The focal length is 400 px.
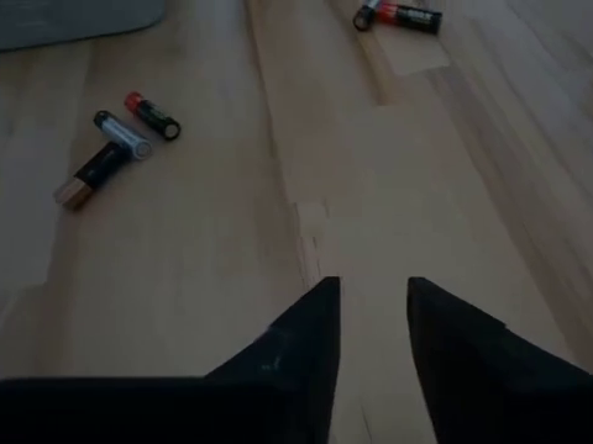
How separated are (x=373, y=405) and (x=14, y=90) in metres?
0.36

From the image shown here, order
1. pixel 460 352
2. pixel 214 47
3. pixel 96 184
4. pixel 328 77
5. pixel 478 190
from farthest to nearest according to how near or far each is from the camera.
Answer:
1. pixel 214 47
2. pixel 328 77
3. pixel 96 184
4. pixel 478 190
5. pixel 460 352

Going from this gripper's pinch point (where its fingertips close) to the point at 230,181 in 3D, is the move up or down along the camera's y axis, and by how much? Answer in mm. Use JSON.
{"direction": "up", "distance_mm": 44}

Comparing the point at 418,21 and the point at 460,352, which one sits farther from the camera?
the point at 418,21

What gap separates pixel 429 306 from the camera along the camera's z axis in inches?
3.25

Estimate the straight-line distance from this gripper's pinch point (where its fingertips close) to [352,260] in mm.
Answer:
101

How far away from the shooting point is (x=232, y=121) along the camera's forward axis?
0.921 ft

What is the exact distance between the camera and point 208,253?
8.89 inches

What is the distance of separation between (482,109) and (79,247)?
261mm

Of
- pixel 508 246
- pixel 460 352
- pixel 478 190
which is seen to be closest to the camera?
pixel 460 352

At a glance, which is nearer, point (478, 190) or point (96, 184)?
point (478, 190)

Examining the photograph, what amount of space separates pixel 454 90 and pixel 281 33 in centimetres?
15.0

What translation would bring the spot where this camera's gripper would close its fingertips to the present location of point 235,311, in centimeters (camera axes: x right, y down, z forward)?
(-5.1, 2.5, 9.7)

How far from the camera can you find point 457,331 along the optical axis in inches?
2.74

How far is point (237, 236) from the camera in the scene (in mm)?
229

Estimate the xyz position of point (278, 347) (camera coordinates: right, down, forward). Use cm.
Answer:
(-0.3, 2.1, 6.6)

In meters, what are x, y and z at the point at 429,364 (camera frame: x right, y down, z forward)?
(0.029, 0.031, 0.084)

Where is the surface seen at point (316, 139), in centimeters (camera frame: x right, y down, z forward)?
(1.4, -5.3, 25.9)

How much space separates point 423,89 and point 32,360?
0.28 meters

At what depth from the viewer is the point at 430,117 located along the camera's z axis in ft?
0.83

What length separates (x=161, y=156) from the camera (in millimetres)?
273

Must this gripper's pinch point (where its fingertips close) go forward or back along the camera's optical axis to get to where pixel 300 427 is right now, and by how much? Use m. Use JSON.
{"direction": "back", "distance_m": 0.056}

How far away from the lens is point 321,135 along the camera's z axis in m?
0.26

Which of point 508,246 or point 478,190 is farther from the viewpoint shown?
point 478,190

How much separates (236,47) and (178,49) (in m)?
0.05

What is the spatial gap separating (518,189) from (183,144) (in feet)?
0.69

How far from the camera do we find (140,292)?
0.22m
